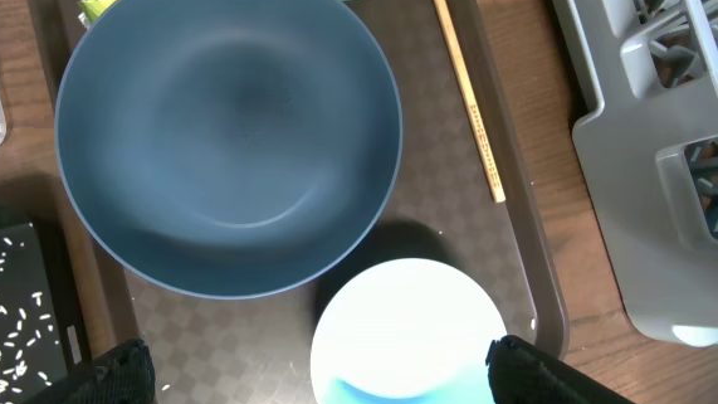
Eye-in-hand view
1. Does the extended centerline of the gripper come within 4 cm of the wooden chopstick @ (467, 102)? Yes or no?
no
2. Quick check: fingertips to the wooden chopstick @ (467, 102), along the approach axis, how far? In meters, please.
0.231
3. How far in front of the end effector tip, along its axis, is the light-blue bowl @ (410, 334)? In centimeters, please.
14.6
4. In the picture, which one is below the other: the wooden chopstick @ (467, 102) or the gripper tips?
the gripper tips
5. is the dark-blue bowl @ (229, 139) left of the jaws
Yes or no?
yes
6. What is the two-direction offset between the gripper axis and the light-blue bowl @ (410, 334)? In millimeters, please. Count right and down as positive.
+64, +126
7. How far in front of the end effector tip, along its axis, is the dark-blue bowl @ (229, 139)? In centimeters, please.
20.7
